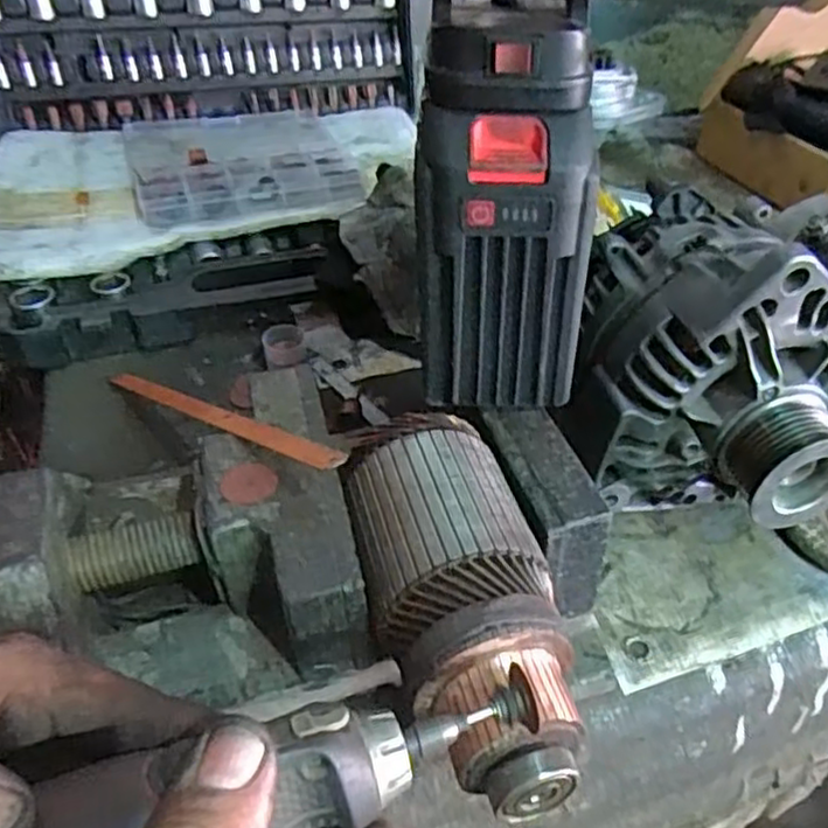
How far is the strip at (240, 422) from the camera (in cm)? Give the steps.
Endpoints: (110, 379), (343, 465)
Physical size ~ 12.9 cm
Size in the image = sqrt((343 - 110)**2 + (465 - 379)**2) = 248 px
Focal length ~ 790 px
Depth = focal length * physical size / size in the image = 790 * 12.9 / 248 = 41.1 cm
